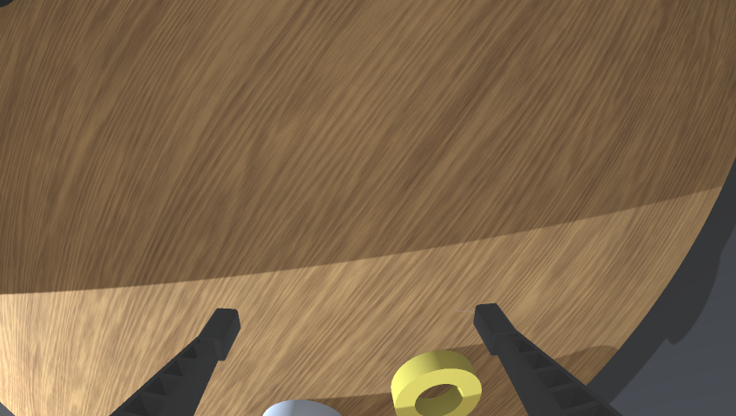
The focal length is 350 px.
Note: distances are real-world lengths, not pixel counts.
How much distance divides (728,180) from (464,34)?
684 millimetres

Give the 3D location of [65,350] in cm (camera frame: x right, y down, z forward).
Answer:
(-24.5, 11.6, 19.6)

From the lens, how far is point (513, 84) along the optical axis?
172mm

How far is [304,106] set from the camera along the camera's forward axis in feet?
0.552

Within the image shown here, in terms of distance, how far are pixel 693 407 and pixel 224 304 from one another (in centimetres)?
61.8

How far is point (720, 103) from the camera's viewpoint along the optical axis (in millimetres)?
183

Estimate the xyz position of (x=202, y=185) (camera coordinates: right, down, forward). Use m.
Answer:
(-0.088, -0.012, 0.174)

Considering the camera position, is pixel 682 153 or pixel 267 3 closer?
pixel 267 3

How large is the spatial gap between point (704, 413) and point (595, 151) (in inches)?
19.02

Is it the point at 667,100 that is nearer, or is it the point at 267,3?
the point at 267,3

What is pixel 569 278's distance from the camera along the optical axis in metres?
0.207

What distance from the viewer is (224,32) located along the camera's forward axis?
0.508ft

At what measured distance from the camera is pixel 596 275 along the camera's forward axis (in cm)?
20.9

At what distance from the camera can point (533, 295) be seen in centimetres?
20.7

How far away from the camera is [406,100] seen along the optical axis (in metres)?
0.171

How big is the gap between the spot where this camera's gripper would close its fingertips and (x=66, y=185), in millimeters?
201

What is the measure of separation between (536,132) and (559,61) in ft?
0.148

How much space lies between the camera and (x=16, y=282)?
17.9 cm

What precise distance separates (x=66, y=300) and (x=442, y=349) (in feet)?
0.884

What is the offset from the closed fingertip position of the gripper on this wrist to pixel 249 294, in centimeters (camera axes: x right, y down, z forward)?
(-6.5, 1.2, 8.0)

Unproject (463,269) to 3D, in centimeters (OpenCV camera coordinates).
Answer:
(5.5, 3.5, 19.8)

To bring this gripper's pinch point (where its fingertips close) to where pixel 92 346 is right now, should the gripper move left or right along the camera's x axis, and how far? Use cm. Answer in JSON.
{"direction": "left", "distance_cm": 20.5}

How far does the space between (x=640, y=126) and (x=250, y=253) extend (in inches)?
10.18

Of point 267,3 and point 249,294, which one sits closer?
point 267,3
